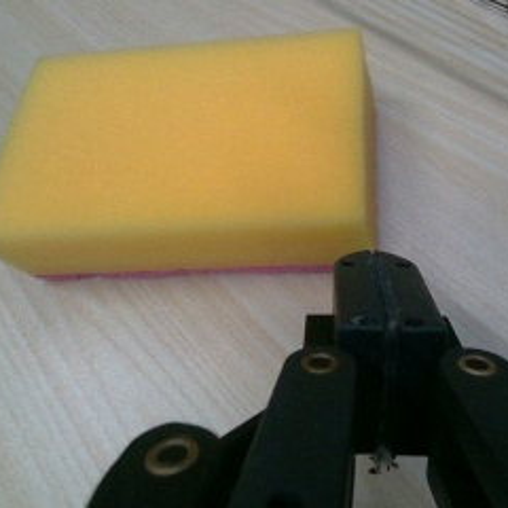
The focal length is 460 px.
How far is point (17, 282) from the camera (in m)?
0.151
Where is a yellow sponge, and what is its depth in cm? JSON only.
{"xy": [185, 164], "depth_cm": 12.4}
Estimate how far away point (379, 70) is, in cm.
17.0
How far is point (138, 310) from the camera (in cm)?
14.0
